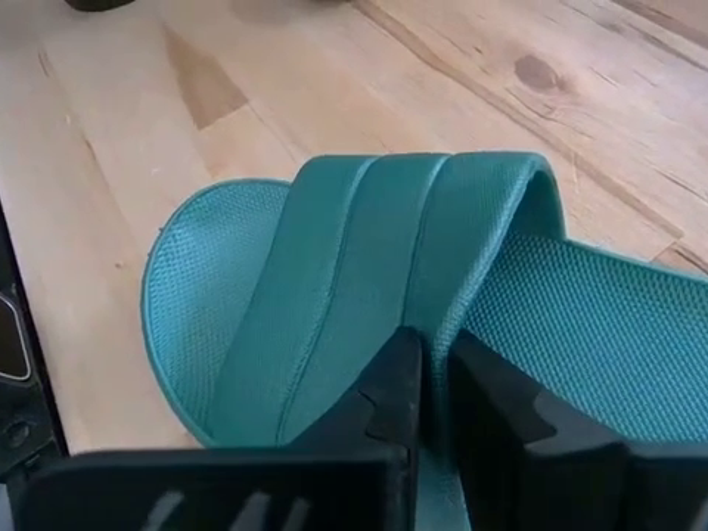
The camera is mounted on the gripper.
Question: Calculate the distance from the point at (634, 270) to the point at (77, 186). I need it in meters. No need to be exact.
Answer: 0.26 m

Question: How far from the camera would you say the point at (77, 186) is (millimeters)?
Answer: 257 mm

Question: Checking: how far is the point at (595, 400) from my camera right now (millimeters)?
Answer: 120 mm

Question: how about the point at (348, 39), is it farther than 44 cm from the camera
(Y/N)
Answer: N

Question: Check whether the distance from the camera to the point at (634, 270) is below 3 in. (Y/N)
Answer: N

